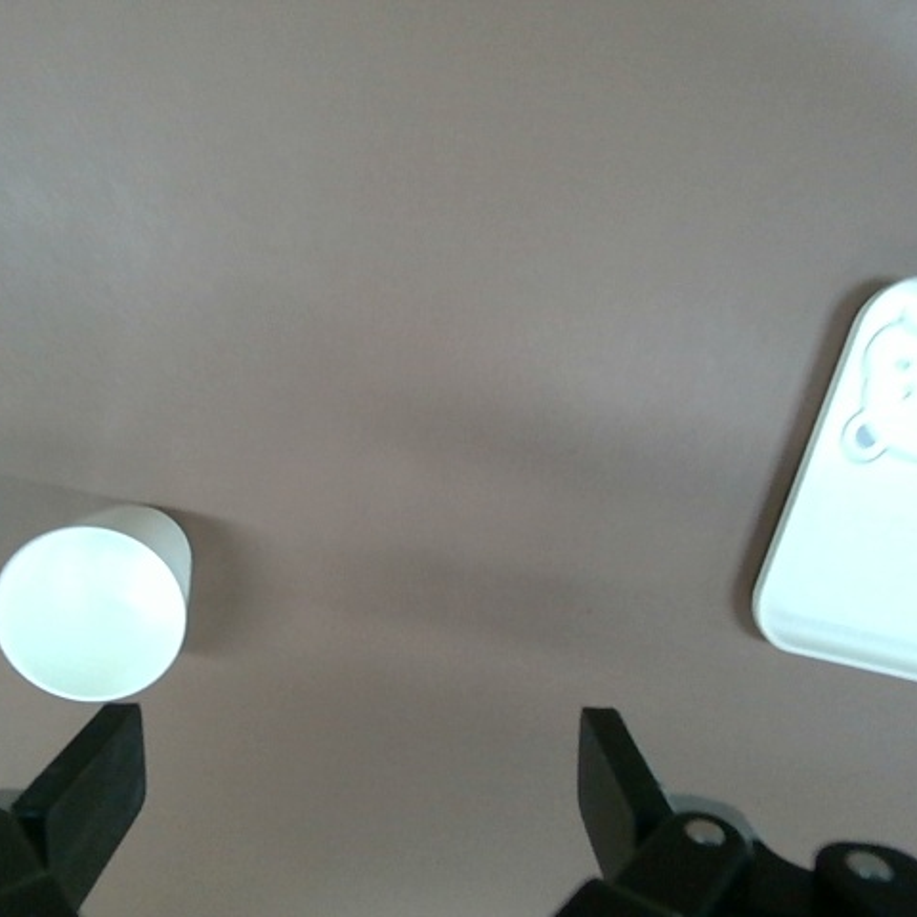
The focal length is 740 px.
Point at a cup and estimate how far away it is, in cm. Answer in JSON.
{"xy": [92, 597], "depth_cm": 30.6}
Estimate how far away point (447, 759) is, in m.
0.430
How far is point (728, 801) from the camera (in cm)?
46.1
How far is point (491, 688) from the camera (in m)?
0.425
